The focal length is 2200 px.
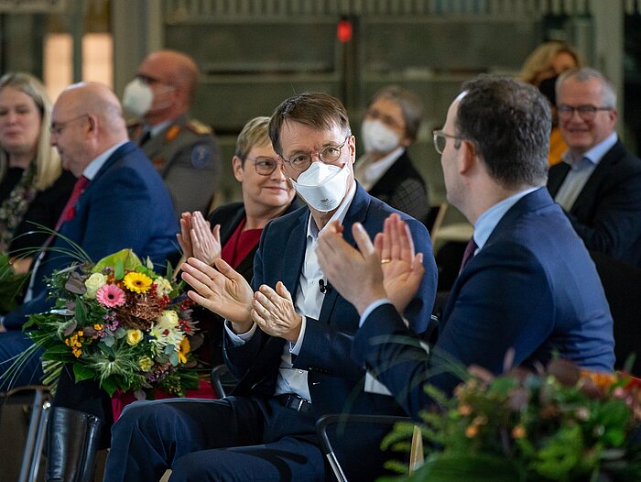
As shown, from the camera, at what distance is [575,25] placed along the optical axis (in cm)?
1450

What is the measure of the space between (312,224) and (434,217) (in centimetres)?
396

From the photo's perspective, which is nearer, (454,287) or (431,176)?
(454,287)

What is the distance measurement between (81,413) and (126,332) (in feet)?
1.20

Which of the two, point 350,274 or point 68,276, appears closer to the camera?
point 350,274

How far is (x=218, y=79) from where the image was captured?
14875 mm

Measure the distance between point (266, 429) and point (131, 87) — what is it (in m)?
6.27

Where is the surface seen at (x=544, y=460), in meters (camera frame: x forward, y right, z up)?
(3.41, 0.35, -0.34)

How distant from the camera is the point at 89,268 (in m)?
7.21

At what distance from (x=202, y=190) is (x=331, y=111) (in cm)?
442

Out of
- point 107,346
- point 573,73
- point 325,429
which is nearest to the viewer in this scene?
point 325,429

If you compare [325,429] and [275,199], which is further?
[275,199]

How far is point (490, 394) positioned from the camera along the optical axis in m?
3.54

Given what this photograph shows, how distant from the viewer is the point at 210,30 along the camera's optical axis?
14.8m

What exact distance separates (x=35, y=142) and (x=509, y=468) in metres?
7.67

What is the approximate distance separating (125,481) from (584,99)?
4.32 meters

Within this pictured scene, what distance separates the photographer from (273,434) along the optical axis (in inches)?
237

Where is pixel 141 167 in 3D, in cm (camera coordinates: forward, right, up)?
(866, -71, 29)

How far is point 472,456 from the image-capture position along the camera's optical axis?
11.3 feet

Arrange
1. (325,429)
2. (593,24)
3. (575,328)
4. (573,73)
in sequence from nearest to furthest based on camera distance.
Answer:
(575,328) → (325,429) → (573,73) → (593,24)

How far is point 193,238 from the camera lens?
23.5ft

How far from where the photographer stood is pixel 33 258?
31.2 ft

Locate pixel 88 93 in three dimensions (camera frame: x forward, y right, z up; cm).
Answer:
(914, -97, 62)
